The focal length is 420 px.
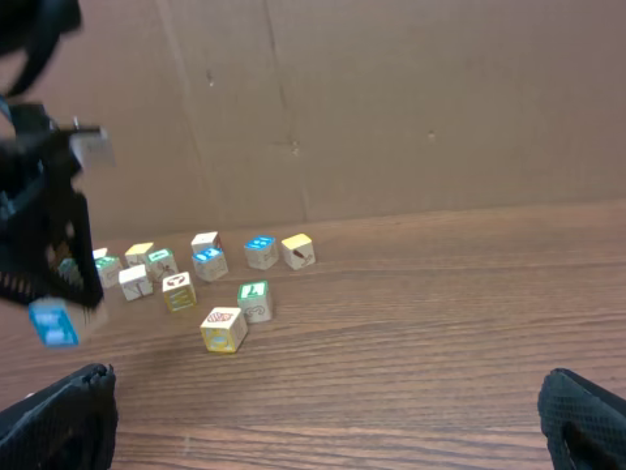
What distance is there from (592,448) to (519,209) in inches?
21.78

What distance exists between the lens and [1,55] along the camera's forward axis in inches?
8.94

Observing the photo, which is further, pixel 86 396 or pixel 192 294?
pixel 192 294

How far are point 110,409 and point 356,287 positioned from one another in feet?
1.264

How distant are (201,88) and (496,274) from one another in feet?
1.507

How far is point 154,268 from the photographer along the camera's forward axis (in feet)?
1.814

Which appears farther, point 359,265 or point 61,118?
point 61,118

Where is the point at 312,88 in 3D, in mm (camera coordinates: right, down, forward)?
(0, -198, 571)

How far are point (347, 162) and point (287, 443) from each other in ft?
1.315

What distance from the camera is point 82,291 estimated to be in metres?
0.292

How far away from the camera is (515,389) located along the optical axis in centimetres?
30.6

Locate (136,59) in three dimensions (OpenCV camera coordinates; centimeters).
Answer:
(-24.6, -24.6, 60.4)

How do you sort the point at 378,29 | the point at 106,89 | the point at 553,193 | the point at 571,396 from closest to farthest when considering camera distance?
1. the point at 571,396
2. the point at 378,29
3. the point at 553,193
4. the point at 106,89

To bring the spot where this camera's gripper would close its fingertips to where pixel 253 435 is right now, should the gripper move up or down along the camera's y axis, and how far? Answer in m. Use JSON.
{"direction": "down", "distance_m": 0.113}

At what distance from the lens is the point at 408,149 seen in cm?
58.1

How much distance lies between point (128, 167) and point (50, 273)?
1.533 ft

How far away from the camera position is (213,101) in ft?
1.988

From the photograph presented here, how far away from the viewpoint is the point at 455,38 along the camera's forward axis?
510 mm

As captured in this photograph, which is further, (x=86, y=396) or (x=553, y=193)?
(x=553, y=193)

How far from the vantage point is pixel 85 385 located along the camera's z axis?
0.278 ft

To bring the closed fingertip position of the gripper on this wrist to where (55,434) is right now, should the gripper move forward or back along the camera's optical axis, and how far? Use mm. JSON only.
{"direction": "back", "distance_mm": 20}

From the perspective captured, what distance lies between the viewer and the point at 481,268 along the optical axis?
0.457 meters

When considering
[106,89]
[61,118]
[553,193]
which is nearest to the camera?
[553,193]

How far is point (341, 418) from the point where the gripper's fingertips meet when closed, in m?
0.242

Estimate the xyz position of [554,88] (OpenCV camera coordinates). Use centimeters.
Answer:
(30.5, -18.5, 51.1)

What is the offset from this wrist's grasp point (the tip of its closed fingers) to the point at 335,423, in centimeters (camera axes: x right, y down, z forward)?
(1.2, 10.4, 21.5)

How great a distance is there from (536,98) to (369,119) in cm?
21.5
